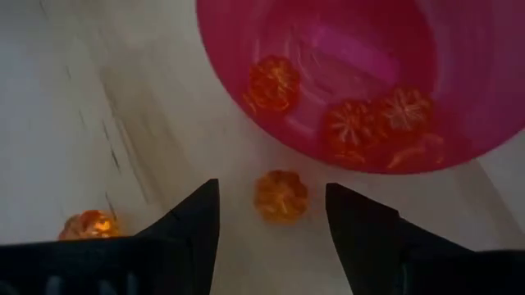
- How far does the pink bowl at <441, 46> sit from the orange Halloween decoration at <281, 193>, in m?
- Around 0.101 m, point to point.
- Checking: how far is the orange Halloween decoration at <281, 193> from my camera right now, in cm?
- Close to 11.3 cm.
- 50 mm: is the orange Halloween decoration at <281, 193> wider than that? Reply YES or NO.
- NO.
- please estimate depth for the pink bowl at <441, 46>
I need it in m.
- Depth: 0.122 m.
